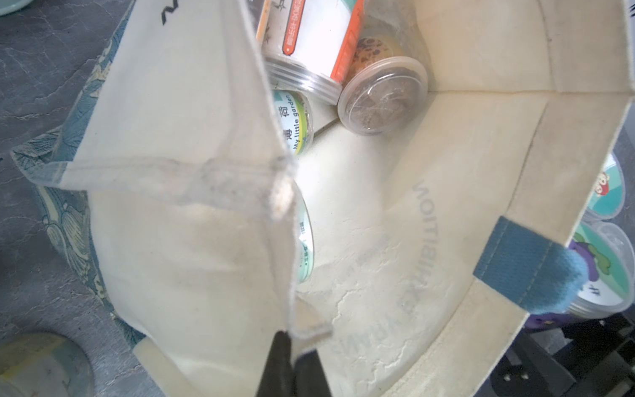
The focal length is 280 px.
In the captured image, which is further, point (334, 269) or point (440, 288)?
point (334, 269)

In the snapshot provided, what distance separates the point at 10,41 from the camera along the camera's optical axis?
19.6cm

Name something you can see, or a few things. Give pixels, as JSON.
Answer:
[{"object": "canvas bag", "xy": [173, 103]}]

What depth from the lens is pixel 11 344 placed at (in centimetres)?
15.8

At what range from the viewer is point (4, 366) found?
0.437 feet

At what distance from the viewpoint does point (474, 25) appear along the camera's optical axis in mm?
196

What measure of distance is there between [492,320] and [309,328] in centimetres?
14.4

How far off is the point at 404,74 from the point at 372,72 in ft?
0.088

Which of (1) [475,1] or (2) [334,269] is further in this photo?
(2) [334,269]

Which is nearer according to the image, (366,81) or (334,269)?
(366,81)

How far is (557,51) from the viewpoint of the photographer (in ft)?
0.535

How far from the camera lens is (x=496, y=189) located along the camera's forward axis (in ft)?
0.629

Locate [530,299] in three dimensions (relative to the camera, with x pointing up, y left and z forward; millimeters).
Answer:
(-52, -117, 172)

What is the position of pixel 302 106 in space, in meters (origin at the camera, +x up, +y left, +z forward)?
(0.067, 0.013, 0.216)

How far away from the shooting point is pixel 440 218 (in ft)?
0.724

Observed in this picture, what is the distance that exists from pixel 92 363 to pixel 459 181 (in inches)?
11.41

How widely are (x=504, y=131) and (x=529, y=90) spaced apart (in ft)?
0.082

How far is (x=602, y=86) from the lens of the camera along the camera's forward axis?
0.510 feet
